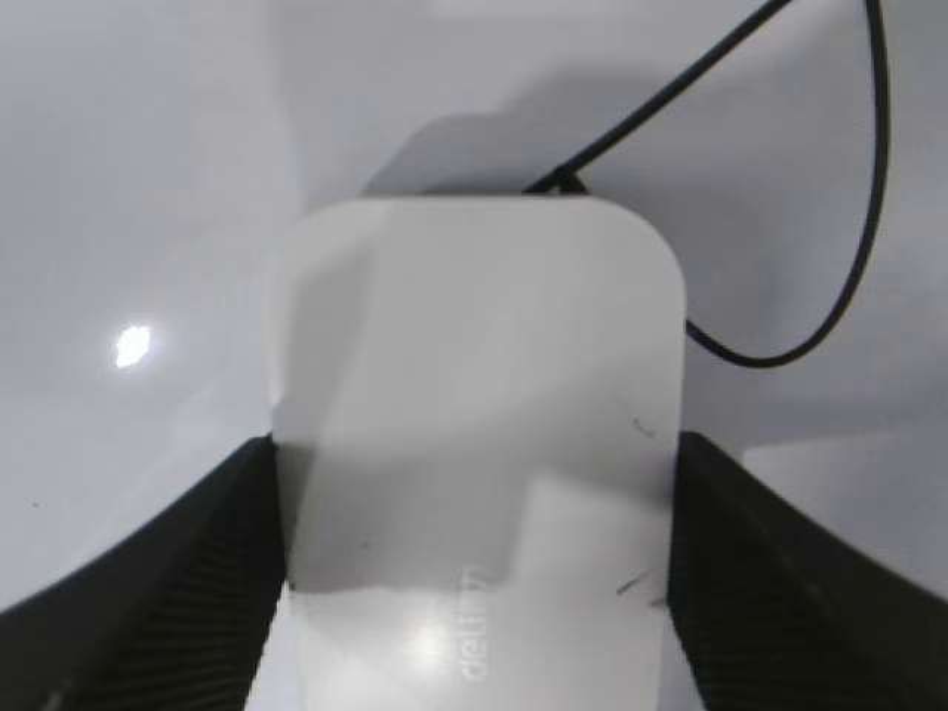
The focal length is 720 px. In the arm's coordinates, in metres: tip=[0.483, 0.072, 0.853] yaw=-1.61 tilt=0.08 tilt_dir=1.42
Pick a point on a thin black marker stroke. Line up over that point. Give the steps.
Thin black marker stroke: at (852, 286)
Spot straight below the gripper: (470, 481)
Offset right in the image ≈ 0.068 m
Offset up in the image ≈ 0.025 m
Image right, in the arm's axes = (cos(yaw), sin(yaw)) = (cos(-1.61), sin(-1.61)) = (-0.039, -0.999)
Image up, in the arm's axes = (-sin(yaw), cos(yaw)) = (0.999, -0.039)
Move = offset right × image right + offset up × image up = 0.068 × (-0.039, -0.999) + 0.025 × (0.999, -0.039) = (0.022, -0.069) m
Target = tip + move = (0.483, 0.072) + (0.022, -0.069) = (0.505, 0.003) m
Length of the move = √(0.022² + (-0.069)²) = 0.072 m
Lined up before the move (within 0.02 m)? 0.072 ≥ 0.02, so no
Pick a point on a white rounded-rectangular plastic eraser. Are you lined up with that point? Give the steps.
White rounded-rectangular plastic eraser: at (483, 430)
Spot straight below the gripper: (470, 481)
Offset right in the image ≈ 0.002 m
Offset up in the image ≈ 0.014 m
Image right, in the arm's axes = (cos(yaw), sin(yaw)) = (cos(-1.61), sin(-1.61)) = (-0.039, -0.999)
Image up, in the arm's axes = (-sin(yaw), cos(yaw)) = (0.999, -0.039)
Move = offset right × image right + offset up × image up = 0.002 × (-0.039, -0.999) + 0.014 × (0.999, -0.039) = (0.014, -0.003) m
Target = tip + move = (0.483, 0.072) + (0.014, -0.003) = (0.497, 0.069) m
Length of the move = √(0.014² + (-0.003)²) = 0.014 m
Lined up (within 0.02 m)? 0.014 < 0.02, so yes
